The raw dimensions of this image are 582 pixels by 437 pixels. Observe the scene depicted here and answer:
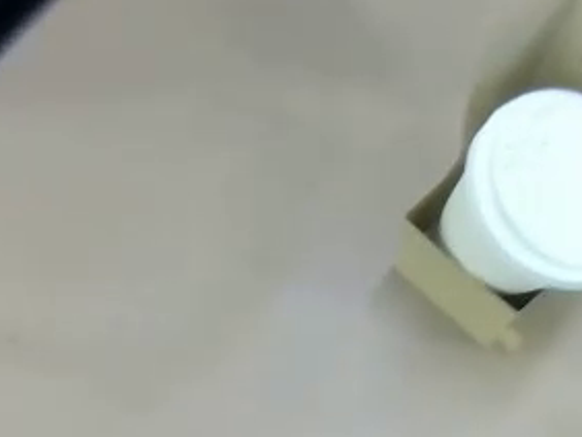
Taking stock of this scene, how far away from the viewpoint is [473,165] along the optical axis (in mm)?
318

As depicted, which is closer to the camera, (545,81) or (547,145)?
(547,145)

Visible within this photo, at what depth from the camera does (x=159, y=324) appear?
48.4cm

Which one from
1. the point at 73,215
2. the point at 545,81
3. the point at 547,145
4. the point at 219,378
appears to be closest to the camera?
the point at 547,145

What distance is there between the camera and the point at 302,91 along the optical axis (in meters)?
0.541

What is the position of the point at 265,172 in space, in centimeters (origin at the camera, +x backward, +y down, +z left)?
(-51.9, -3.3, 1.8)

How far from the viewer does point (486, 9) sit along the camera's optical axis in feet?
1.840

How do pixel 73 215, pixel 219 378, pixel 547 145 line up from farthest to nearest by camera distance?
pixel 73 215 → pixel 219 378 → pixel 547 145

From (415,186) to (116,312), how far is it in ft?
0.721

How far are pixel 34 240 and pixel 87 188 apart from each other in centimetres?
5.3

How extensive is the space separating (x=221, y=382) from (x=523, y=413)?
19.4 cm

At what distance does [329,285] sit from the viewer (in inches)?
19.17

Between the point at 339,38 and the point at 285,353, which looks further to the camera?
the point at 339,38

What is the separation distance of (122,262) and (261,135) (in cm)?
13.2

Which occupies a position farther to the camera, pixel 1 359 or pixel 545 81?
pixel 1 359

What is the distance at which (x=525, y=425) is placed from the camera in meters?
0.445

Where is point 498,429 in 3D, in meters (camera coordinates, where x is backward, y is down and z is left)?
(-0.445, 0.131, -0.131)

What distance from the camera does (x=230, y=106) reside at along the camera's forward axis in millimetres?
541

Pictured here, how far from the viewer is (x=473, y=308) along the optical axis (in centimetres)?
41.6

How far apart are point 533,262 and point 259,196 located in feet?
0.797

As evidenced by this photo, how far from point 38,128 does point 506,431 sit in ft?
1.310

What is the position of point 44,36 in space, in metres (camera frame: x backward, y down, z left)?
(-0.578, -0.152, 0.199)

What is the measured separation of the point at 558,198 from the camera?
1.011ft
